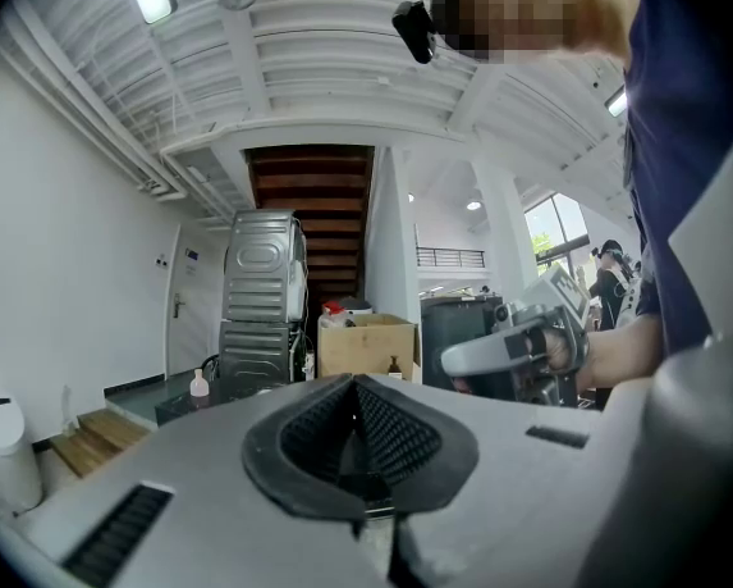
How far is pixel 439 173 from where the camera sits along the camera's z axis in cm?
387.1

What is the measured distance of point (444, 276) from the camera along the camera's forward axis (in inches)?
234.95

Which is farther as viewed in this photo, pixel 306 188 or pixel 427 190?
pixel 427 190

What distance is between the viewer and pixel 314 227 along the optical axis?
2184 millimetres

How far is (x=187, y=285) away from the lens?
7.106ft

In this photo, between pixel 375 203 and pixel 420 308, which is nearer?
pixel 420 308

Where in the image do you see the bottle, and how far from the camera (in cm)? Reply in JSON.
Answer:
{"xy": [200, 387], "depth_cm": 58.2}

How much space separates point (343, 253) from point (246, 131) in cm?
188.7

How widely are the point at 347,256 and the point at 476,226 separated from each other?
19.051 feet

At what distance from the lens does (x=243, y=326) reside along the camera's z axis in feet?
3.774

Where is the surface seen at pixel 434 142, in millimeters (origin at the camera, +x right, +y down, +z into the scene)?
(628, -1339, 1411)

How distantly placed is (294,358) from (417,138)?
2.011 metres

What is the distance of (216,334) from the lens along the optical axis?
288.2 centimetres

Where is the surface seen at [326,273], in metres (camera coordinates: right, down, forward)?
(-0.598, -0.308, 2.859)

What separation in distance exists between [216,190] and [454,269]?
637.5cm

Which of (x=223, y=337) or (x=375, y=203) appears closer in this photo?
(x=223, y=337)

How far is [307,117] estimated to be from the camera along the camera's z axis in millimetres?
1105

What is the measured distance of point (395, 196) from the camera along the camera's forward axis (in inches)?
56.49
